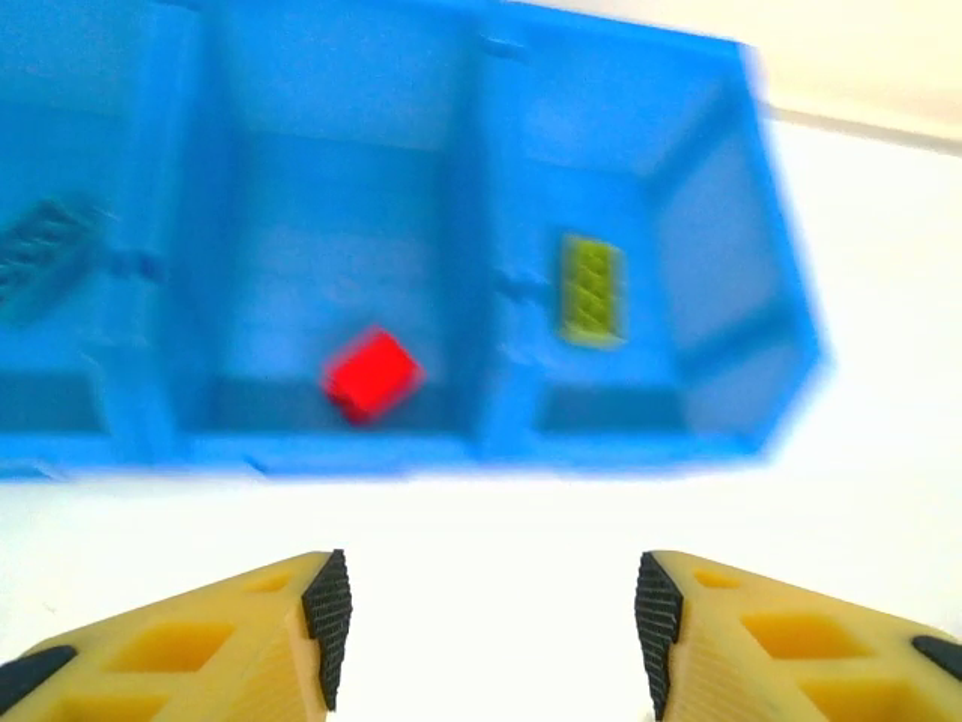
Q: Would shifting the red neighbour to the right be the way to align it with the stationary gripper?
A: Yes.
Q: Which sideways direction is toward the blue tray @ (x=311, y=172) for the gripper, left or right?
A: Left.
Q: Ignoring horizontal offset, is the blue tray @ (x=311, y=172) down or up from the red neighbour in the frame?
A: Up.
Q: would the gripper's fingertips end up short of the blue tray @ (x=311, y=172) after going 50 cm forward?
A: No.
